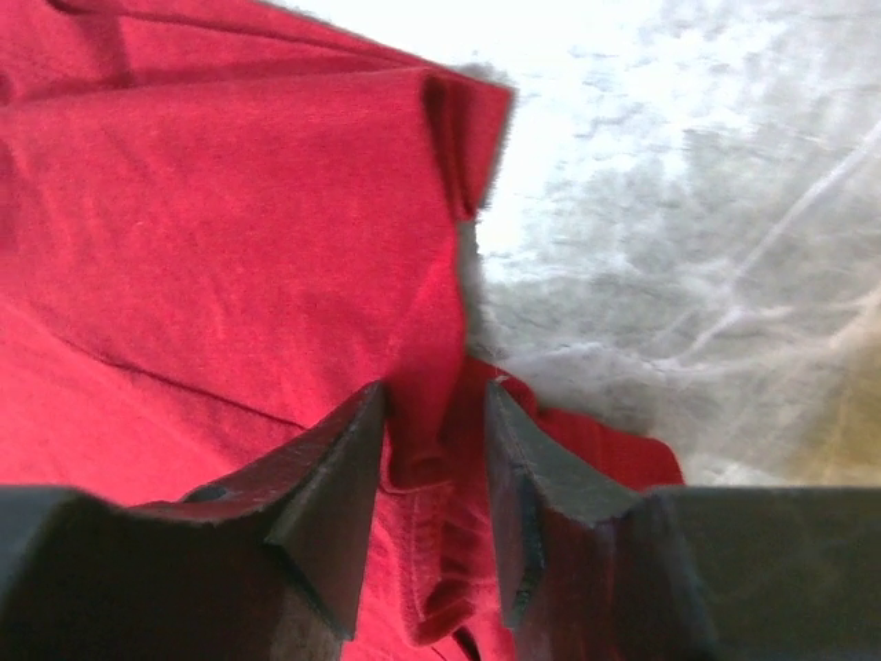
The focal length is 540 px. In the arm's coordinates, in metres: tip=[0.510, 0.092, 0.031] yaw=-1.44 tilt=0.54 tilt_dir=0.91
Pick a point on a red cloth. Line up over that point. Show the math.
Red cloth: at (240, 179)
Where the gripper would land: (431, 395)
Error right in the picture ≈ -0.053 m
Error up in the picture ≈ 0.053 m
Picture right, in the arm's axes = (cos(yaw), sin(yaw)) = (cos(-1.44), sin(-1.44)) = (0.130, -0.991)
Picture up, in the arm's axes = (-sin(yaw), cos(yaw)) = (0.991, 0.130)
Move = error right · picture right + error up · picture up = -0.053 · (0.130, -0.991) + 0.053 · (0.991, 0.130) = (0.046, 0.059) m
Goal = tip + move = (0.510, 0.092) + (0.046, 0.059) = (0.556, 0.151) m
Distance to move = √(0.046² + 0.059²) = 0.075 m
Lined up to begin with (within 0.02 m)? 0.075 ≥ 0.02, so no
